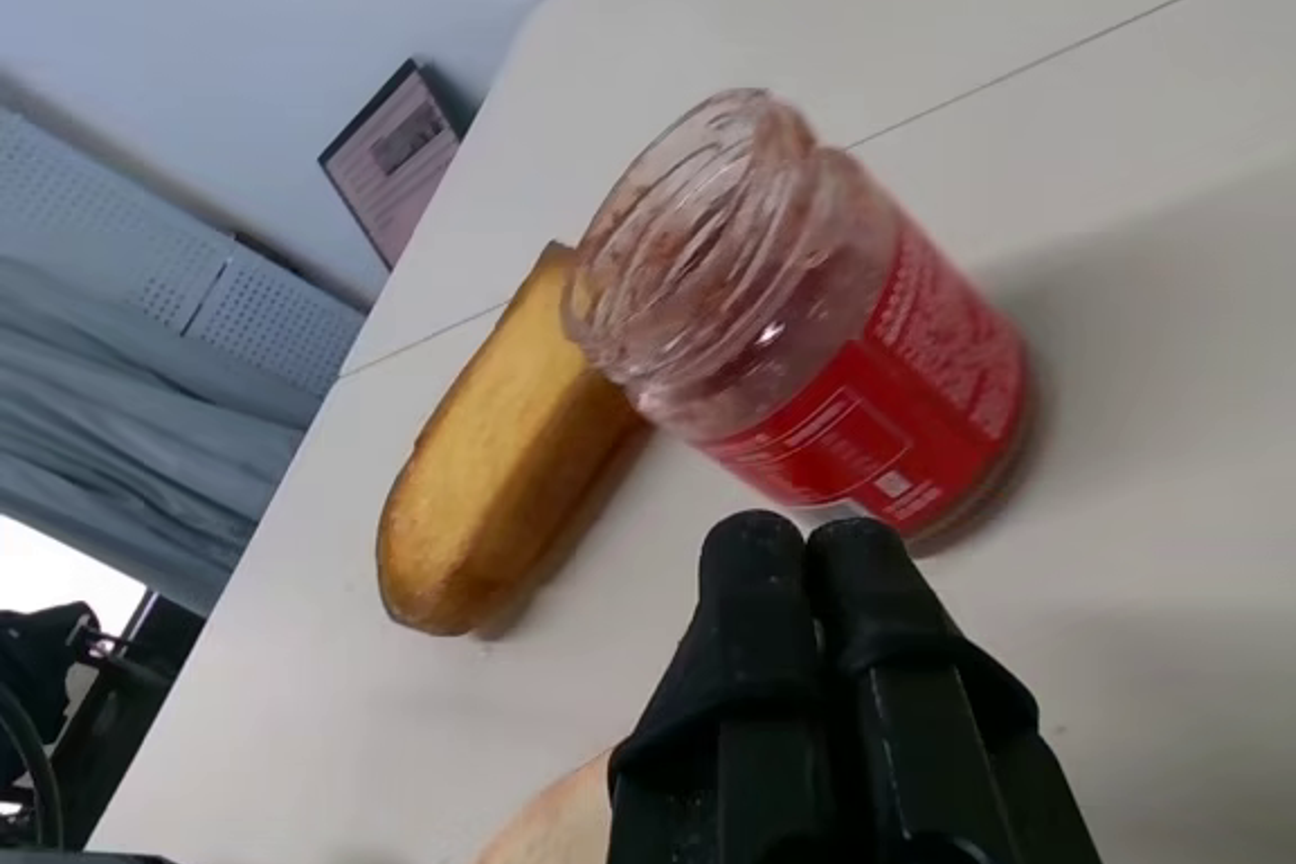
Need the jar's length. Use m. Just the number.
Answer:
0.094
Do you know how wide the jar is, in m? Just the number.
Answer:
0.057
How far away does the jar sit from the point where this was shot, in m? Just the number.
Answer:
0.146
